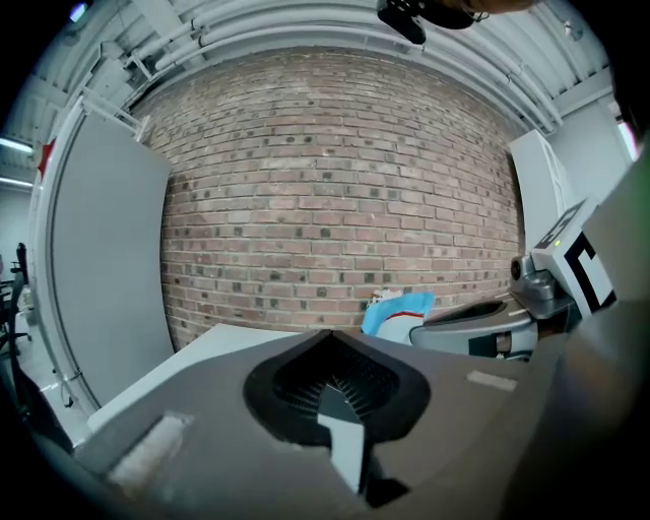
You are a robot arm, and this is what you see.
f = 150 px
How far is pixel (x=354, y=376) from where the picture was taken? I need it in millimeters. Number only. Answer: 72
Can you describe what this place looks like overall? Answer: It is an indoor space with a large brick wall, a grey panel on the left and a pale ceiling with exposed pipes. A gripper fills the lower part of the view, and a robot arm-like device with a black-and-white marker is on the right. A blue and white item lies near the base of the wall.
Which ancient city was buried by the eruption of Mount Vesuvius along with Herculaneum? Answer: Pompeii
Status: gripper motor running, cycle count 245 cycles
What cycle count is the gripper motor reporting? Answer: 245 cycles
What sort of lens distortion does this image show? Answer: Strong fisheye curving with dark corners
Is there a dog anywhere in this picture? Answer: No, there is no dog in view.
